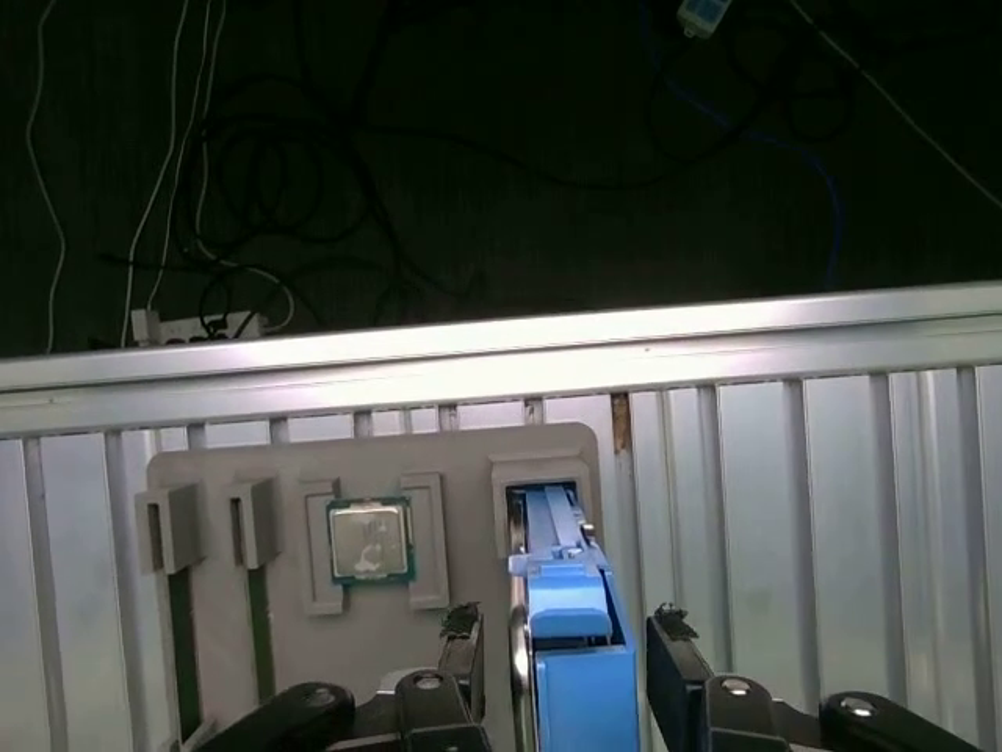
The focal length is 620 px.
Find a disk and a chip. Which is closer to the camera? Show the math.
Disk: pixel (564, 682), depth ~ 12.8 cm
Chip: pixel (370, 541), depth ~ 26.7 cm
Comparison: 12.8 < 26.7
Answer: disk
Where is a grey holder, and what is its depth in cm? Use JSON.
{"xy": [235, 470], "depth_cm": 27.8}
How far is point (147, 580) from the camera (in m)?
0.29
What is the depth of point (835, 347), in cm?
28.3
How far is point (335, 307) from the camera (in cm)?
112.1
